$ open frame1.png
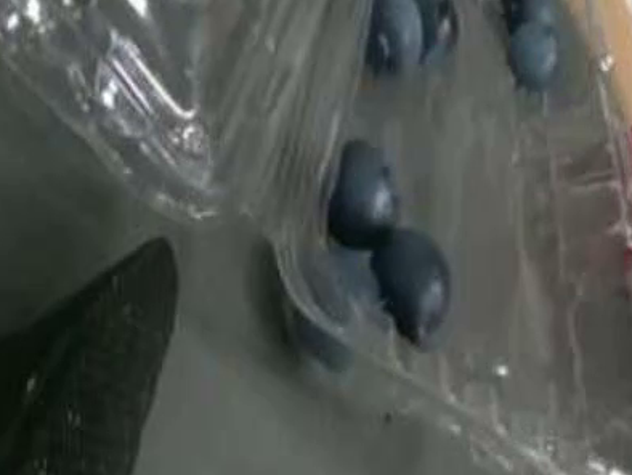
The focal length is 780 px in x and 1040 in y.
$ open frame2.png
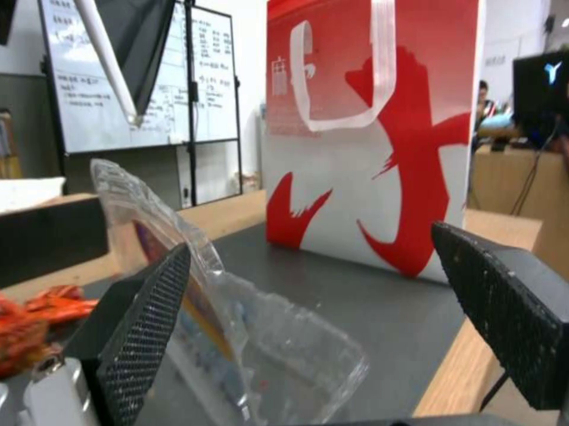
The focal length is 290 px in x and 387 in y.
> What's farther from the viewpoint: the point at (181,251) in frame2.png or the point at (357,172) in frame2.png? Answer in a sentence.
The point at (357,172) in frame2.png is the more distant one.
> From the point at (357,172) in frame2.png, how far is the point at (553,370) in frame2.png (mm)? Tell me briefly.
Somewhere around 324 mm.
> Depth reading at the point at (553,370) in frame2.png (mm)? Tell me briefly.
Close to 67 mm.
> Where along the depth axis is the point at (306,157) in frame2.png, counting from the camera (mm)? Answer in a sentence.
I'd say 424 mm.
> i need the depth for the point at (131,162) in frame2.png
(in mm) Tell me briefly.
Maybe 2388 mm.
